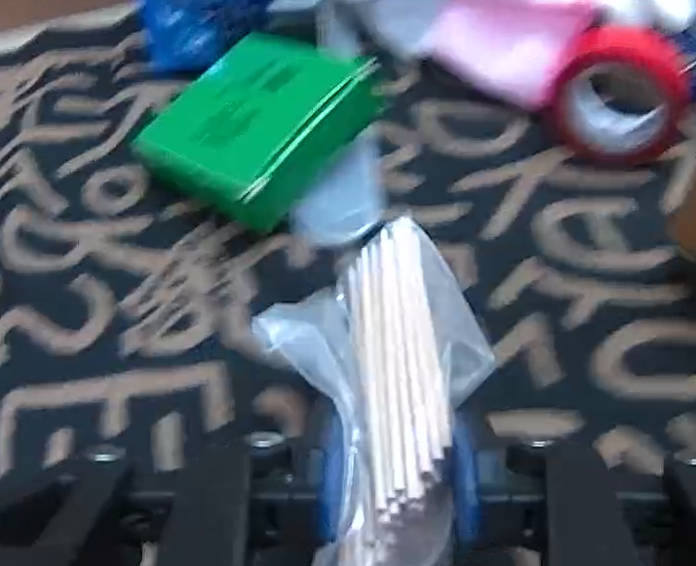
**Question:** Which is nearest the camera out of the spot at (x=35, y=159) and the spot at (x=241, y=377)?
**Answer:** Looks like the spot at (x=241, y=377).

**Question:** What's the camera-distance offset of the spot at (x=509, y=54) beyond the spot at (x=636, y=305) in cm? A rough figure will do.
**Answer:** 5 cm behind.

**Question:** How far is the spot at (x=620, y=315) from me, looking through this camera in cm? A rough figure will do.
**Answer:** Around 20 cm.

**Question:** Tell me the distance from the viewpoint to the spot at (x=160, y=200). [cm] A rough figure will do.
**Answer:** Around 24 cm.

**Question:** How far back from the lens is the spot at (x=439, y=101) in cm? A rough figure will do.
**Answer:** Approximately 27 cm.

